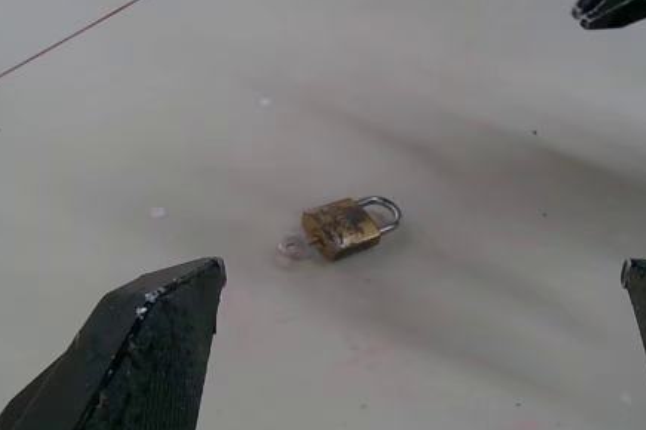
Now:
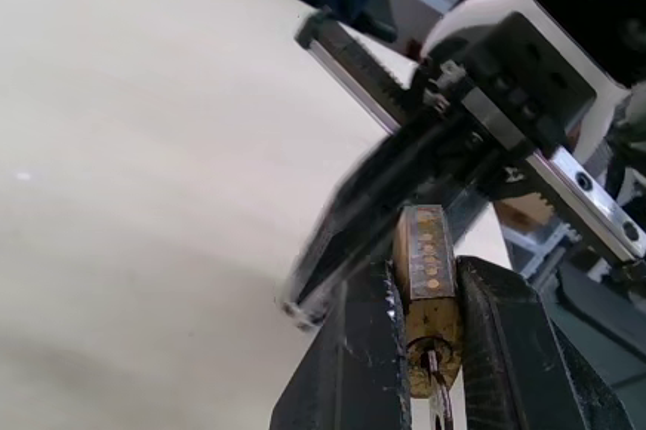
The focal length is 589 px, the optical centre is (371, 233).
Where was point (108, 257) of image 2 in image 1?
[363, 128]
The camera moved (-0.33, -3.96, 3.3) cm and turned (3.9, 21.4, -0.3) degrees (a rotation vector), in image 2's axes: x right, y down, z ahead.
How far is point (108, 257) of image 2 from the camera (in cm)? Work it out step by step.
Match in image 1: (363, 128)
Lens distortion: small
With the camera's turn undone = (363, 128) rotated by (-3.9, -21.4, 0.3) degrees = (133, 162)
Disparity in y = 162 - 257 = -95 px
Pixels from centre = 162 - 233 = -71 px
Depth = (focal length * move down - pixels from centre * move ahead) / disparity = (589 * (-3.96) - (-71) * 3.3) / (-95) = (-2332.44 - (-234.3)) / (-95) = -2098.14 / (-95) = 22.1 cm
